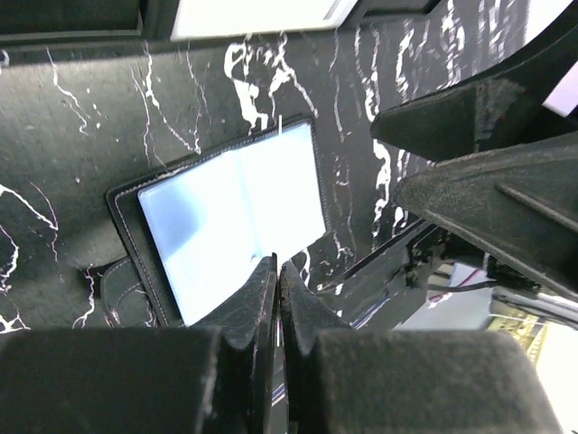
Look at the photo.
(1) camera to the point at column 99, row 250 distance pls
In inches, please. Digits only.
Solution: 7.6
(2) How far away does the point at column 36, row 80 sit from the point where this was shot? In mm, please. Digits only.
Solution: 157
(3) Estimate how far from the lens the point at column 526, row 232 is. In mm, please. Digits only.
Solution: 134
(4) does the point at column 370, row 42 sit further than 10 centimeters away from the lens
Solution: Yes.
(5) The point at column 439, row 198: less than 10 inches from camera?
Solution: Yes.
